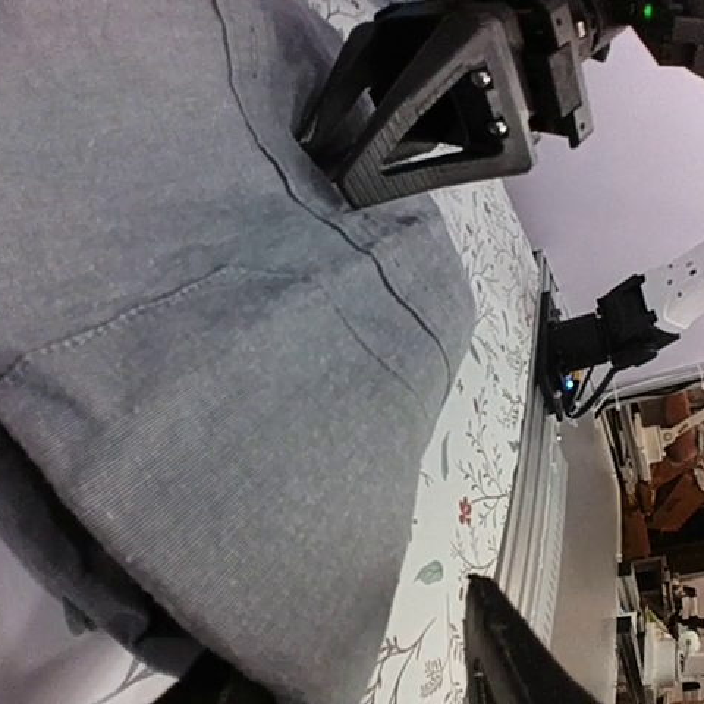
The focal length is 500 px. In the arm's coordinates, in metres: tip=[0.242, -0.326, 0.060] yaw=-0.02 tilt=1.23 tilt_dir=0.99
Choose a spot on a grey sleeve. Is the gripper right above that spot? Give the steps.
Grey sleeve: at (87, 118)
Spot straight below the gripper: (197, 585)
Error right in the picture ≈ -0.076 m
Error up in the picture ≈ 0.100 m
Picture right, in the arm's axes = (cos(yaw), sin(yaw)) = (cos(-0.02), sin(-0.02)) = (1.000, -0.020)
Picture up, in the arm's axes = (-sin(yaw), cos(yaw)) = (0.020, 1.000)
Move = error right · picture right + error up · picture up = -0.076 · (1.000, -0.020) + 0.100 · (0.020, 1.000) = (-0.074, 0.102) m
New position = tip + move = (0.242, -0.326) + (-0.074, 0.102) = (0.168, -0.224) m
Distance to move = √((-0.074)² + 0.102²) = 0.126 m
Lined up (within 0.02 m)? 0.126 ≥ 0.02, so no
